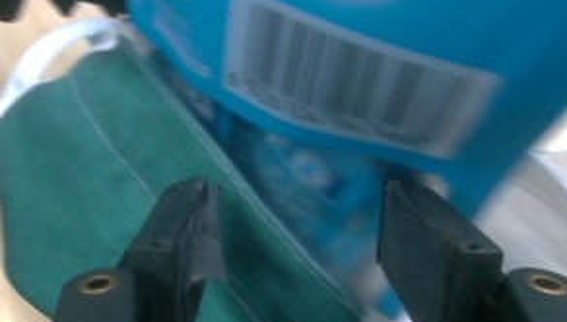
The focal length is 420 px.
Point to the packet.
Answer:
[360, 64]

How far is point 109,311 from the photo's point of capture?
58 millimetres

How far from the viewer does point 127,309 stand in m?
0.059

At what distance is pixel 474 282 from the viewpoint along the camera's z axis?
0.073m

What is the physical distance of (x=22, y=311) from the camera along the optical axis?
21.0 centimetres

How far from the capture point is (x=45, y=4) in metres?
0.416

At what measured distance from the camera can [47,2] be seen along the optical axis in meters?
0.418

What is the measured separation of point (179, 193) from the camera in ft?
0.306
